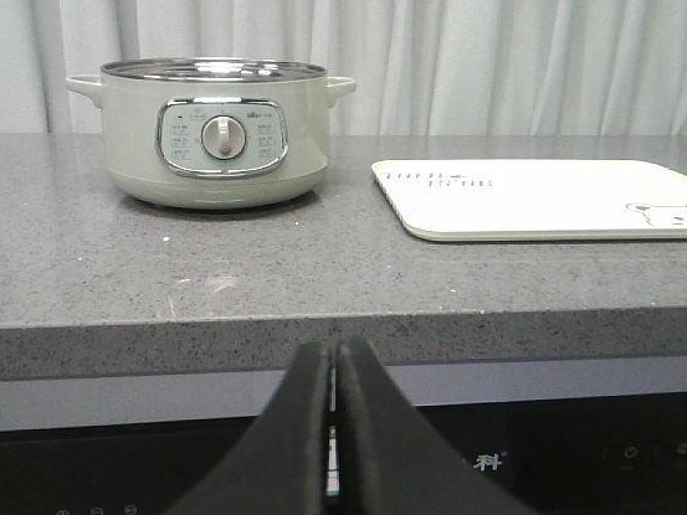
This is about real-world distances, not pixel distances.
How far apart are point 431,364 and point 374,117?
0.673m

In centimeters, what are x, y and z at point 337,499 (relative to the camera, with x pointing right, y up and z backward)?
(-0.1, -3.1, -8.2)

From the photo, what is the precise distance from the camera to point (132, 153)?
54.0 cm

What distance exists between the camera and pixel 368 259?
0.482 metres

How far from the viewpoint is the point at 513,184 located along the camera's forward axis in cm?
69.5

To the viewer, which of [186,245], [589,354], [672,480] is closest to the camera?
[589,354]

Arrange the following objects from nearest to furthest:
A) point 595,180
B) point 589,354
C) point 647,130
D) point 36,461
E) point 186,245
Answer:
point 36,461 → point 589,354 → point 186,245 → point 595,180 → point 647,130

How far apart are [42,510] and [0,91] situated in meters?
0.720

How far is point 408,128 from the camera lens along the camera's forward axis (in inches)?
40.71

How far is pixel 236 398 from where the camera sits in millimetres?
414

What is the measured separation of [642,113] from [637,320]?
0.773 metres

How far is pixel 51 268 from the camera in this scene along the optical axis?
0.447 metres

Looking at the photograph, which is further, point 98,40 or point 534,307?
point 98,40

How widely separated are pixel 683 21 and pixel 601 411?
839mm

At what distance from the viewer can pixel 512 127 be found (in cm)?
105.8

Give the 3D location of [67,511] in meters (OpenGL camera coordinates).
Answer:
(-0.194, -0.179, -0.441)

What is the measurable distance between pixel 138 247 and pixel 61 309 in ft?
0.351

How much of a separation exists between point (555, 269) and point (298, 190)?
244 mm

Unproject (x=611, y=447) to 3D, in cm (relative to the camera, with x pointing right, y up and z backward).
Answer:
(21.0, -14.8, -49.9)

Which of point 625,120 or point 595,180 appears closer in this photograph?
point 595,180

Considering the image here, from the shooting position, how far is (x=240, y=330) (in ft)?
1.275

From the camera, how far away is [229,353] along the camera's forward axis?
1.294ft

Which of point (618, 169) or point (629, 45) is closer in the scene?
point (618, 169)
